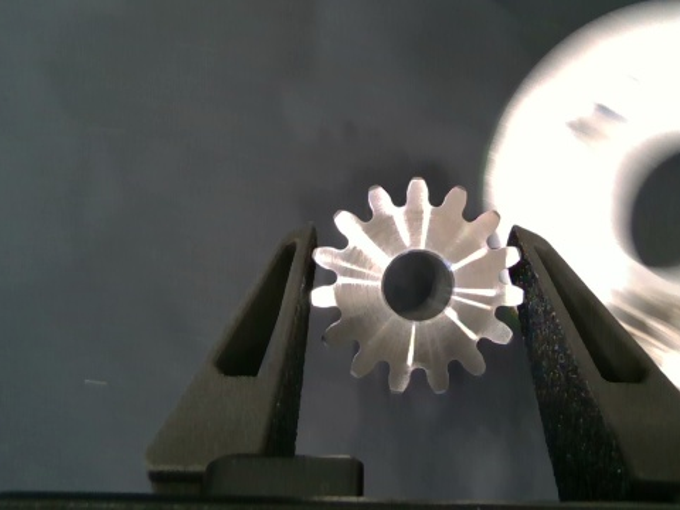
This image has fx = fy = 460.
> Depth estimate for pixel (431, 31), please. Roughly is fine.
Looks like 17 cm.
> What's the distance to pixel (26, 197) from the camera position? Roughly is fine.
I'd estimate 18 cm.
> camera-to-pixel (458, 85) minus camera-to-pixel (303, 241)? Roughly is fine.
Pixel (458, 85) sits 6 cm further back.
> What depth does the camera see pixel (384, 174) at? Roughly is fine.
About 18 cm from the camera.
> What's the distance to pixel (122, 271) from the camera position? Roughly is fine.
The camera is 18 cm from pixel (122, 271).
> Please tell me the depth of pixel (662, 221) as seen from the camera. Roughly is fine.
It's roughly 17 cm from the lens.
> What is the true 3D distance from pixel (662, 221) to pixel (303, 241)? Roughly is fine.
Best guess: 15 cm.
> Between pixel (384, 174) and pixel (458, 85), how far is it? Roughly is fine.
Somewhere around 4 cm.
